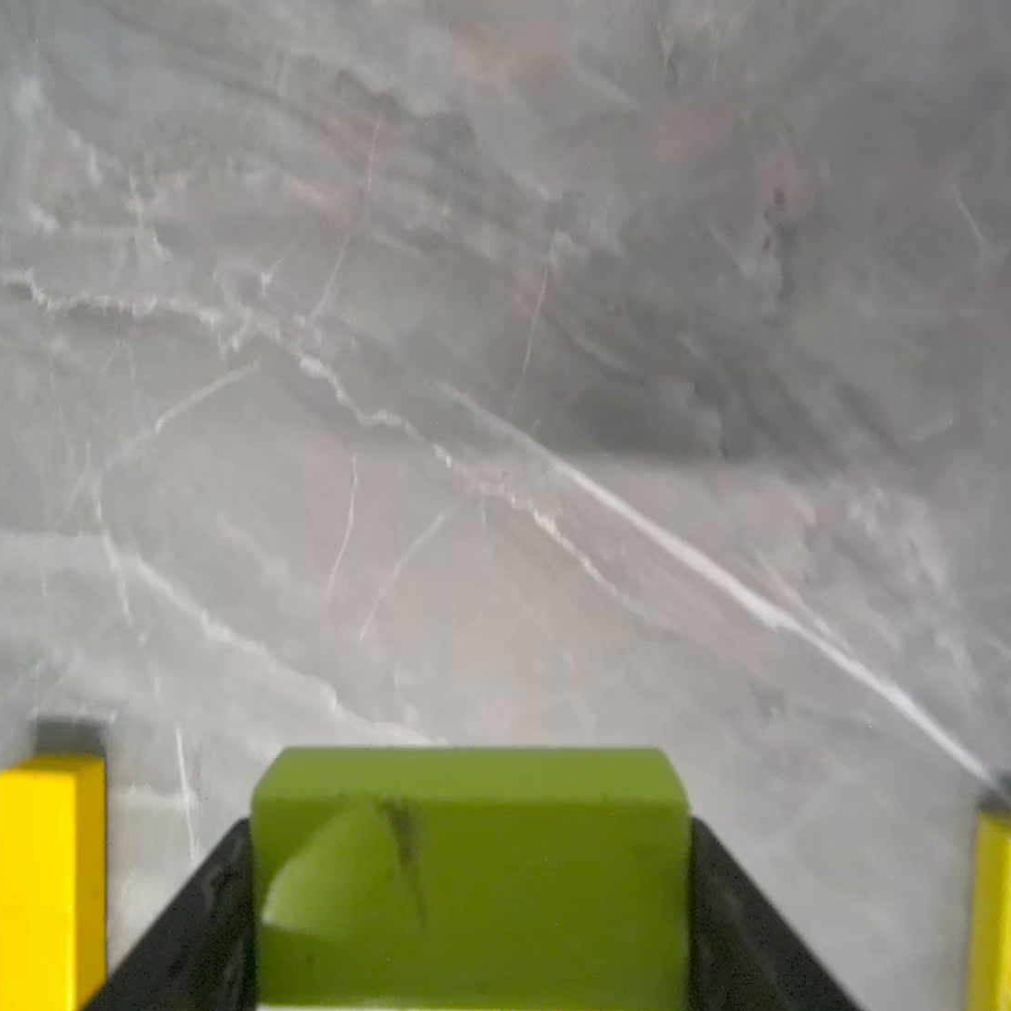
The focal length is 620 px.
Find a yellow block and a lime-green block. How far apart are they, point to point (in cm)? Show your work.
Yellow block: at (46, 793), depth ≈ 19.9 cm
Lime-green block: at (463, 877), depth ≈ 8.2 cm
Offset across the image ≈ 13.7 cm
Depth offset = 19.9 - 8.2 = 11.7 cm
Total distance = √(offset across the image² + depth offset²) = √(13.7² + 11.7²) = 18.0 cm
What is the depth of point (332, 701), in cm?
20.2
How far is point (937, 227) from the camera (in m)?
0.181
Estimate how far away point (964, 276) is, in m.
0.180
